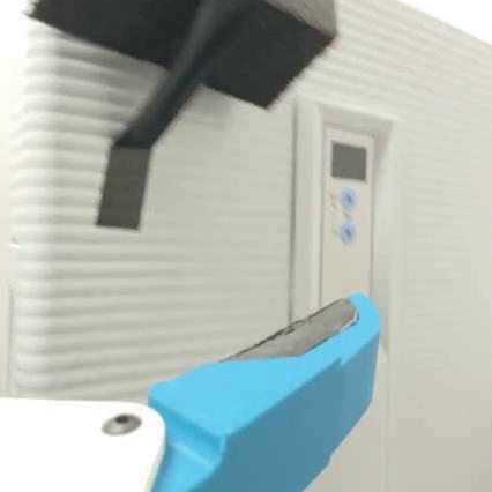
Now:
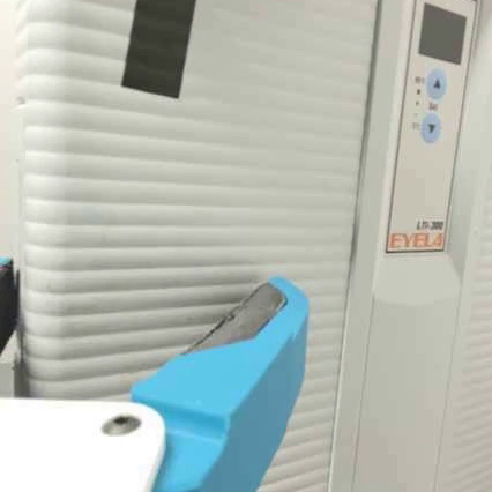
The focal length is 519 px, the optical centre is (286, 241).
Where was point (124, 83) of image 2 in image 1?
[97, 224]
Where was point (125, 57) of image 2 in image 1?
[98, 205]
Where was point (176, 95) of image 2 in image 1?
[138, 227]
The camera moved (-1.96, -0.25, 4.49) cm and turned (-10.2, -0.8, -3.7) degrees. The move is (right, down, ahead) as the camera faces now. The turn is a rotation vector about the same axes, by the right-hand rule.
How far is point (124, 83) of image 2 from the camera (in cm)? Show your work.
In image 1: (97, 224)
Lens distortion: small
Corrected for the turn = (97, 224) rotated by (10.2, 0.8, 3.7) degrees = (105, 118)
Disparity in y = 118 - 83 = 35 px
Pixels from centre = 118 - 241 = -123 px
Depth = (focal length * move down - pixels from centre * move ahead) / disparity = (519 * (-0.25) - (-123) * 4.49) / 35 = (-129.75 - (-552.27)) / 35 = 422.52 / 35 = 12.1 cm
